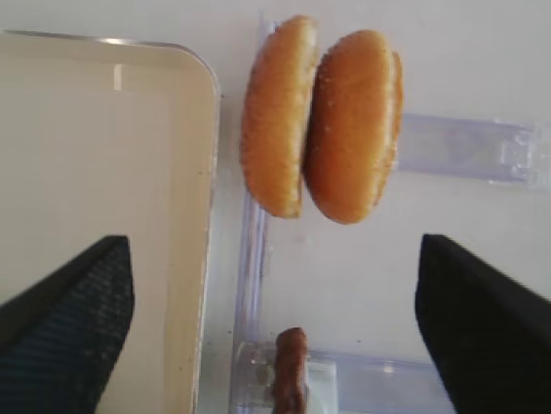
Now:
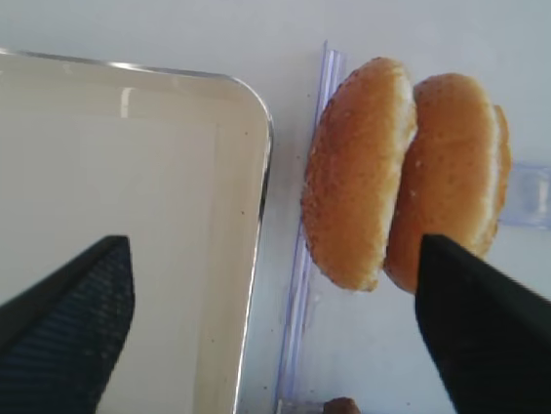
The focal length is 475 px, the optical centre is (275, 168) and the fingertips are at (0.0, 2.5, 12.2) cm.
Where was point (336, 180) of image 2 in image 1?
[256, 114]
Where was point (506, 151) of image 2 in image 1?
[399, 88]
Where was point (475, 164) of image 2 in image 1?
[373, 99]
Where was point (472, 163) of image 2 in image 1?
[370, 98]
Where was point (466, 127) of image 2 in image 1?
[366, 69]
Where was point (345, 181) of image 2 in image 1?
[262, 113]
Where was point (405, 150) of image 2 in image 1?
[308, 85]
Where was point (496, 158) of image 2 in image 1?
[391, 94]
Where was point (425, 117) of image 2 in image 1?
[337, 65]
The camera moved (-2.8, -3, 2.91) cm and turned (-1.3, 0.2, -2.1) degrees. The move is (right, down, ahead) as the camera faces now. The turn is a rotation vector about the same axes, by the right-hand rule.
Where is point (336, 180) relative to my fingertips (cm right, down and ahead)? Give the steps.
Same point in image 1: (256, 114)
Lens distortion: small
With the camera's turn undone = (256, 114) rotated by (1.3, -0.2, 2.1) degrees = (256, 102)
Disparity in x = 256 − 336 = -80 px
Pixels from centre = 256 − 275 = -19 px
Depth = (focal length × move right − pixels from centre × move ahead) / disparity = (475 × (-2.8) − (-19) × 2.91) / (-80) = (-1330 − (-55.29)) / (-80) = -1274.71 / (-80) = 15.9 cm
Right of the camera = (x − centre x) × depth / focal length = (336 − 275) × 15.9 / 475 = 2.0 cm
Down from the camera = (y − centre y) × depth / focal length = (180 − 168) × 15.9 / 475 = 0.4 cm
From the fingertips = (right, down, depth) − fingertips = (2.0, 0.4, 15.9) − (0.0, 2.5, 12.2) = (2.0, -2.1, 3.7) cm
Would closing now pinch that exact spot? no
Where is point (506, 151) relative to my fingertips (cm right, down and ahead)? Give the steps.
Same point in image 1: (399, 88)
Lens distortion: small
With the camera's turn undone = (399, 88) rotated by (1.3, -0.2, 2.1) degrees = (401, 82)
Disparity in x = 401 − 506 = -105 px
Pixels from centre = 401 − 275 = 126 px
Depth = (focal length × move right − pixels from centre × move ahead) / disparity = (475 × (-2.8) − 126 × 2.91) / (-105) = (-1330 − 366.66) / (-105) = -1696.66 / (-105) = 16.2 cm
Right of the camera = (x − centre x) × depth / focal length = (506 − 275) × 16.2 / 475 = 7.9 cm
Down from the camera = (y − centre y) × depth / focal length = (151 − 168) × 16.2 / 475 = -0.6 cm
From the fingertips = (right, down, depth) − fingertips = (7.9, -0.6, 16.2) − (0.0, 2.5, 12.2) = (7.9, -3.1, 4.0) cm
Would closing now pinch that exact spot? no
